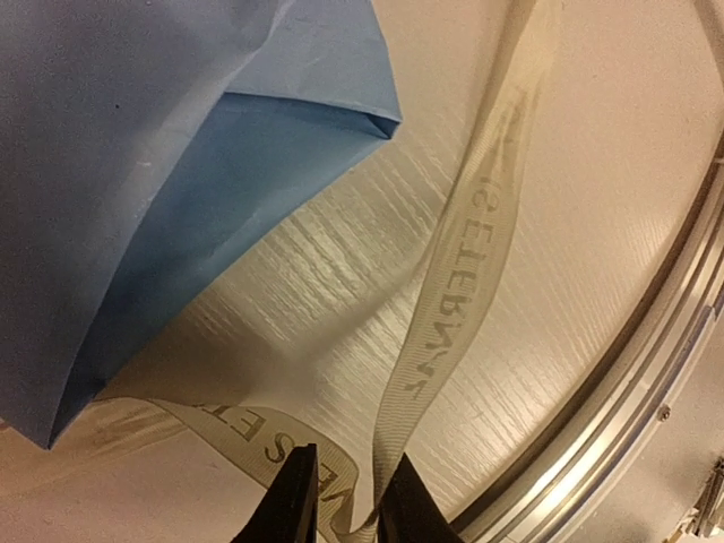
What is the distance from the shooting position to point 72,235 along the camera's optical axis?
82mm

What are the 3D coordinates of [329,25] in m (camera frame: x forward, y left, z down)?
(0.095, 0.006, -0.068)

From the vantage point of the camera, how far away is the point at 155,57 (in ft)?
0.270

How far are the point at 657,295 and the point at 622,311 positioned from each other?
34 mm

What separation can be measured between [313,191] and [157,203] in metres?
0.041

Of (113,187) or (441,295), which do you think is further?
(441,295)

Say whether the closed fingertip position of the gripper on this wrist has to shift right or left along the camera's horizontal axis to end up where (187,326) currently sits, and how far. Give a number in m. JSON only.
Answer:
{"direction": "left", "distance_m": 0.045}

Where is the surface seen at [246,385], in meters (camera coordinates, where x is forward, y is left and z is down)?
(0.106, 0.031, 0.035)

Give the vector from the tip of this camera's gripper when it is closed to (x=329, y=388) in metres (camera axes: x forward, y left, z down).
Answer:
(0.022, 0.007, -0.013)

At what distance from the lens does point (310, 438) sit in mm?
115

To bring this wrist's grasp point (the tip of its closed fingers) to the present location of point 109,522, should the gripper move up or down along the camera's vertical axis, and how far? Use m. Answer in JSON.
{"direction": "down", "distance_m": 0.041}

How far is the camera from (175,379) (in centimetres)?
9.9

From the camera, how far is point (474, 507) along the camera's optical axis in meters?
0.152

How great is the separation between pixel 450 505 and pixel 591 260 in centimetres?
12.6

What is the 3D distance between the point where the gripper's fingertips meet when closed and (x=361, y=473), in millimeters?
39

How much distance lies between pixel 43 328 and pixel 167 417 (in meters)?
0.045

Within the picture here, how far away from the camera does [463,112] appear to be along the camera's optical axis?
0.113 metres

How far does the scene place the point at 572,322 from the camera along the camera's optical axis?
0.149 metres

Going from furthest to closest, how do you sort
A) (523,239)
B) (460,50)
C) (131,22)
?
(523,239)
(460,50)
(131,22)

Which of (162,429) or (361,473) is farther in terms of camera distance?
(361,473)

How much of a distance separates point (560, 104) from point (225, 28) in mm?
122

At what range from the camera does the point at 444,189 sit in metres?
0.115

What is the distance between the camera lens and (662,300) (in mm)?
166

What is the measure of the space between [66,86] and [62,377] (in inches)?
3.22

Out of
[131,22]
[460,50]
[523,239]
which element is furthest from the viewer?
[523,239]

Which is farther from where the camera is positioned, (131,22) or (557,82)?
(557,82)

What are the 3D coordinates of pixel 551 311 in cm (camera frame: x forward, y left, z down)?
(14.3, -8.1, 1.9)
